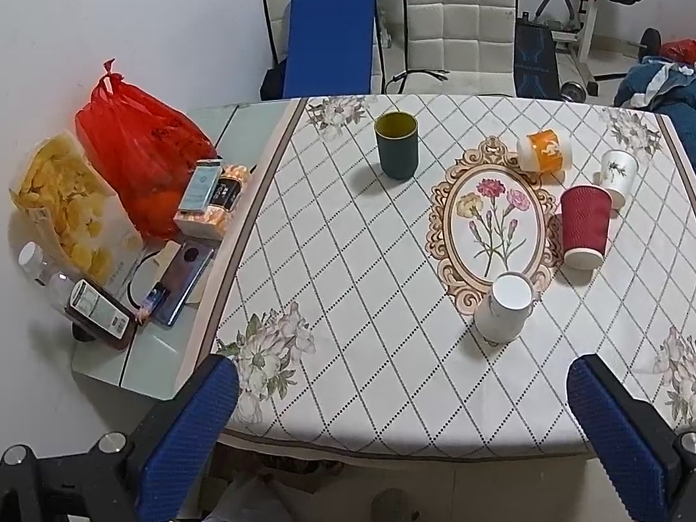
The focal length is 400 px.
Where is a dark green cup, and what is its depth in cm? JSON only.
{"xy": [396, 143], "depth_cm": 64.5}
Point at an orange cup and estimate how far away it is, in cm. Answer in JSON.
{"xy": [543, 150], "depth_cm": 66.1}
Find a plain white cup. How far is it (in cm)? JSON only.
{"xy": [504, 306], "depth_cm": 47.5}
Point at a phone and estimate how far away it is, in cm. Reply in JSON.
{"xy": [180, 281], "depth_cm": 62.4}
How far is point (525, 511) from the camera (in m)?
0.956
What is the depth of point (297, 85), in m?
1.274
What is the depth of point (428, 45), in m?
1.387
